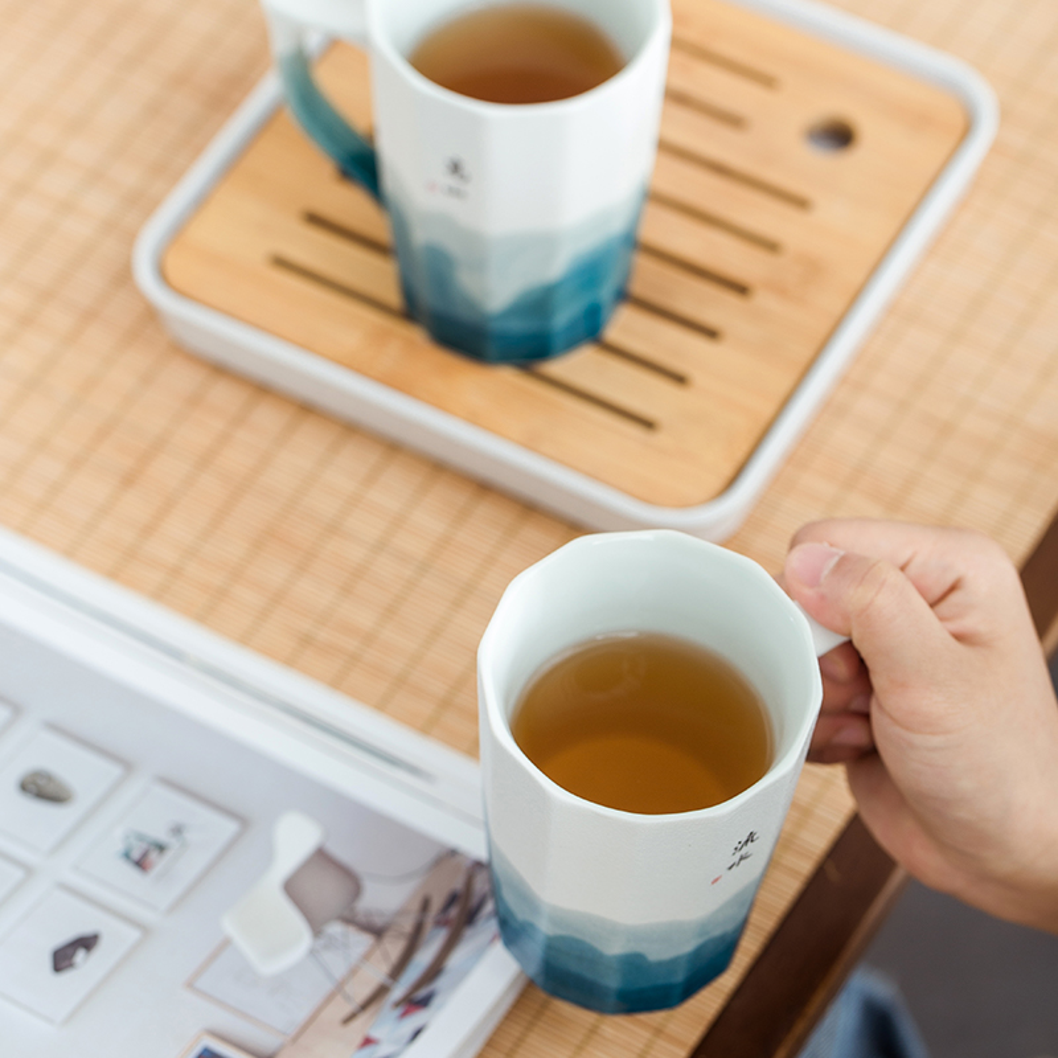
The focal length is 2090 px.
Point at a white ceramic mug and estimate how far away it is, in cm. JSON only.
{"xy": [612, 860], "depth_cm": 50.8}
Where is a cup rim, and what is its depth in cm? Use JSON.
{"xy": [620, 812], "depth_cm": 48.9}
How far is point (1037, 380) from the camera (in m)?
0.74
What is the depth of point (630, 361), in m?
0.72
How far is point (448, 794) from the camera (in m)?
0.63
